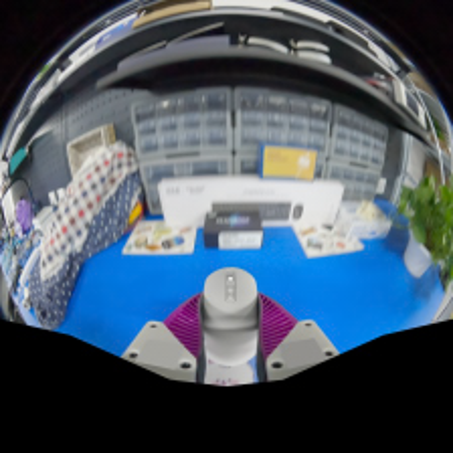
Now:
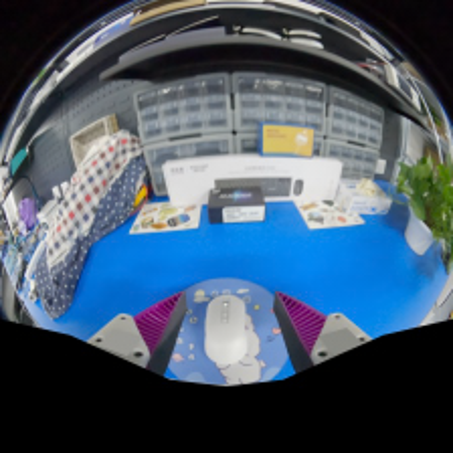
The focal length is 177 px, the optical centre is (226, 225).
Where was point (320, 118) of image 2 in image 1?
[323, 138]
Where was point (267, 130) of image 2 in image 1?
[269, 152]
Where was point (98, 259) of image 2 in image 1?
[90, 277]
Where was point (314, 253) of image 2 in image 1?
[311, 283]
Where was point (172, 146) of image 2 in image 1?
[169, 164]
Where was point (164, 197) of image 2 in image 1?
[160, 216]
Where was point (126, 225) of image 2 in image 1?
[119, 243]
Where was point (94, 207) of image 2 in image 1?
[87, 223]
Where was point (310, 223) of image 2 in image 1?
[308, 249]
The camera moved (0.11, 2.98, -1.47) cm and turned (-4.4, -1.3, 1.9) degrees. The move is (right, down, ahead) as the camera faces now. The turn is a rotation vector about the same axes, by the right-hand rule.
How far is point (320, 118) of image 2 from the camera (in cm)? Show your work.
Same point in image 1: (323, 138)
Lens distortion: too large to triangulate
Estimated depth ≈ 39.9 cm
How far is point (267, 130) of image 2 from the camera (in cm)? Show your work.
Same point in image 1: (269, 152)
Lens distortion: too large to triangulate
Estimated depth ≈ 38.6 cm
